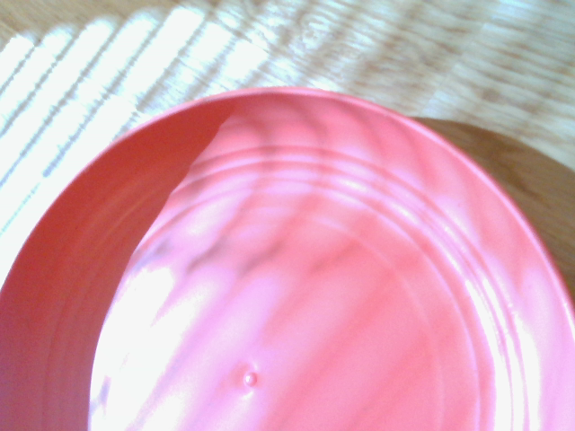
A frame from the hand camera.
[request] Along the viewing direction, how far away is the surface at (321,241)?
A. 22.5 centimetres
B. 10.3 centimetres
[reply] A
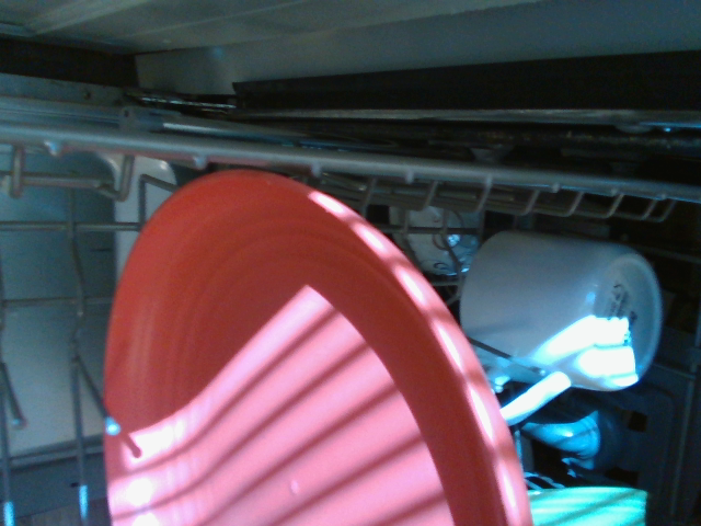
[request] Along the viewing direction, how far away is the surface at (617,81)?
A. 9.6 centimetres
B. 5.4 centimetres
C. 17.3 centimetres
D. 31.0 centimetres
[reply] D
